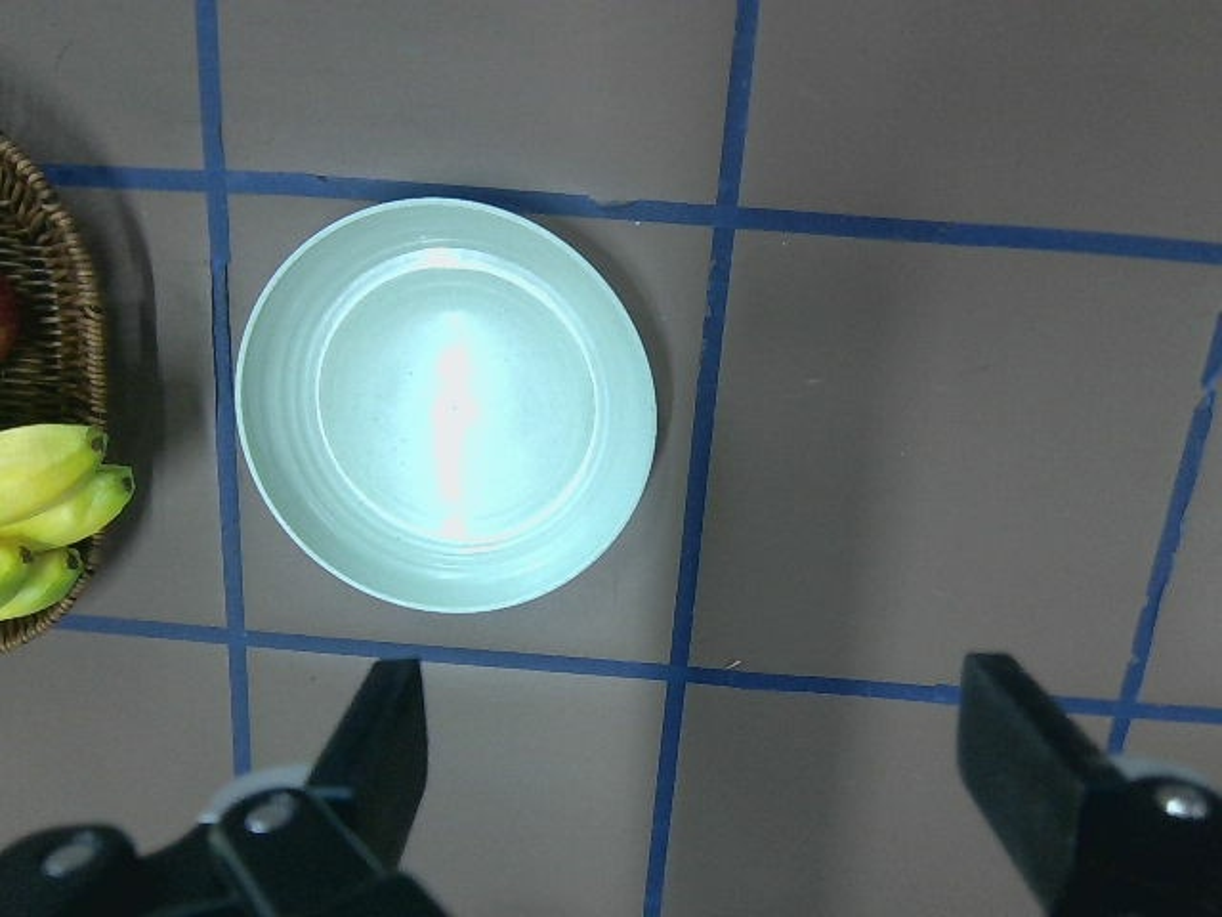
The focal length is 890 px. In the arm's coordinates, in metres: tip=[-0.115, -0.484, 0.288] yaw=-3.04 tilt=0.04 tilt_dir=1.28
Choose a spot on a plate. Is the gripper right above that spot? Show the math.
Plate: pixel (447, 409)
Where the gripper would land: (672, 395)
Offset right in the picture: about -0.108 m
Offset up in the picture: about -0.004 m
Picture right, in the arm's axes = (cos(yaw), sin(yaw)) = (cos(-3.04), sin(-3.04)) = (-0.995, -0.101)
Picture up, in the arm's axes = (-sin(yaw), cos(yaw)) = (0.101, -0.995)
Move = offset right * picture right + offset up * picture up = -0.108 * (-0.995, -0.101) + (-0.004) * (0.101, -0.995) = (0.107, 0.015) m
Target = tip + move = (-0.115, -0.484) + (0.107, 0.015) = (-0.008, -0.469) m
Length of the move = sqrt(0.107^2 + 0.015^2) = 0.108 m
Lined up (within 0.02 m)? 0.108 >= 0.02, so no
